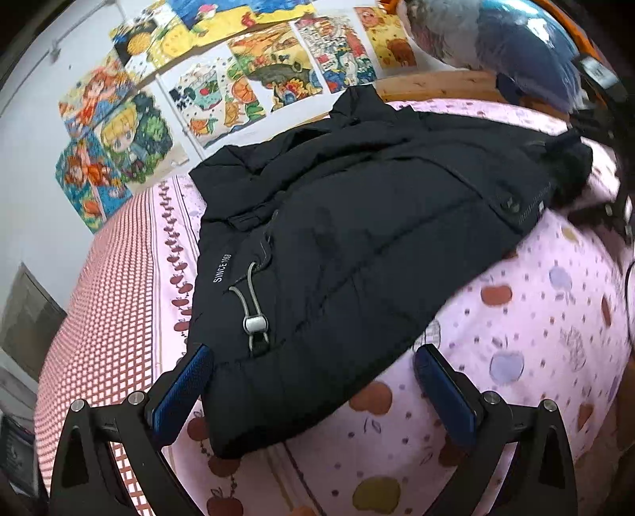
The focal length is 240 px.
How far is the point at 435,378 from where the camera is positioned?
0.274 feet

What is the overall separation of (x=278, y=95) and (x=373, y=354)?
0.947m

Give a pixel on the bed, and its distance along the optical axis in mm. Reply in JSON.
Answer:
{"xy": [516, 318], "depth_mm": 95}

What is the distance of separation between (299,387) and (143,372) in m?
0.149

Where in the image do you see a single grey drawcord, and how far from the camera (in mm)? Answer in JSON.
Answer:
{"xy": [258, 303], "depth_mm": 124}

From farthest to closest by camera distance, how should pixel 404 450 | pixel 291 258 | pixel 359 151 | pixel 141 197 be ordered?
pixel 141 197
pixel 359 151
pixel 291 258
pixel 404 450

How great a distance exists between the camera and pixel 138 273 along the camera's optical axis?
0.269 meters

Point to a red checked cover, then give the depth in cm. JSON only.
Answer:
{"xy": [103, 286], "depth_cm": 24.4}

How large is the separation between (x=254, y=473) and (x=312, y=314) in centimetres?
8.3

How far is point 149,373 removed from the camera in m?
0.152

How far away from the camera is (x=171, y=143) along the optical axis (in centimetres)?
65.9

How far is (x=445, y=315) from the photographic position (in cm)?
11.5

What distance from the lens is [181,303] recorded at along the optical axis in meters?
0.222

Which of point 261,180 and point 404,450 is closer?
point 404,450

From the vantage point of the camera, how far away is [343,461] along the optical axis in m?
0.083

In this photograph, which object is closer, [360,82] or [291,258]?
[291,258]

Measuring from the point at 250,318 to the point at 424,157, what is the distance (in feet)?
0.571

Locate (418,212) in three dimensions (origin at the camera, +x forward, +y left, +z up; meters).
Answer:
(0.126, -0.059, 0.036)

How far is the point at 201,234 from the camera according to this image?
0.333 m

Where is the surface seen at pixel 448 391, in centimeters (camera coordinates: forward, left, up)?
(7.3, -4.9, -4.2)
